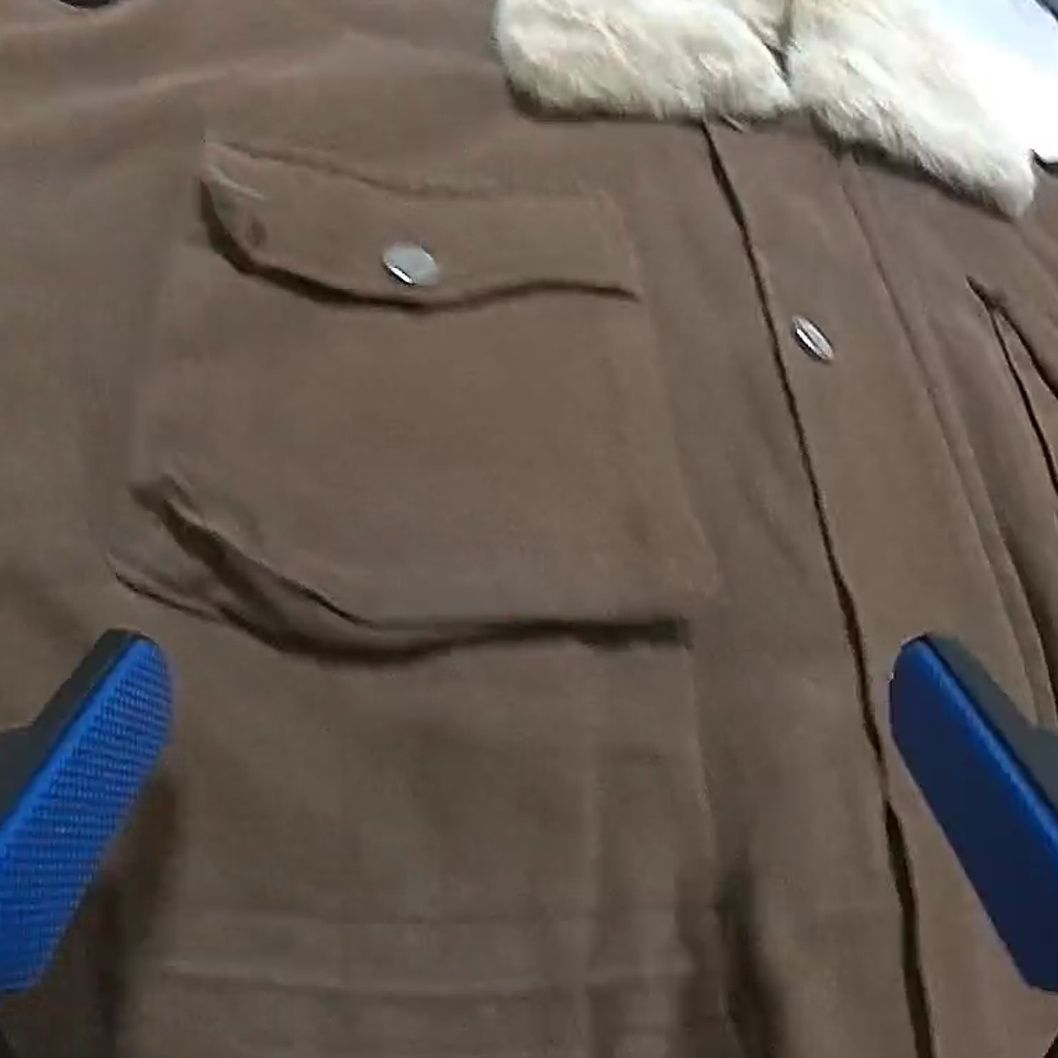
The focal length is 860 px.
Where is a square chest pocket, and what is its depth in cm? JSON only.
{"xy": [404, 415], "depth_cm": 18.3}
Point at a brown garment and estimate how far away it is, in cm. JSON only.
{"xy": [535, 949], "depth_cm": 13.0}
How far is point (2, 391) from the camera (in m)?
0.15
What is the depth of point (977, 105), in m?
0.33
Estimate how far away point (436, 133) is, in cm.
25.4
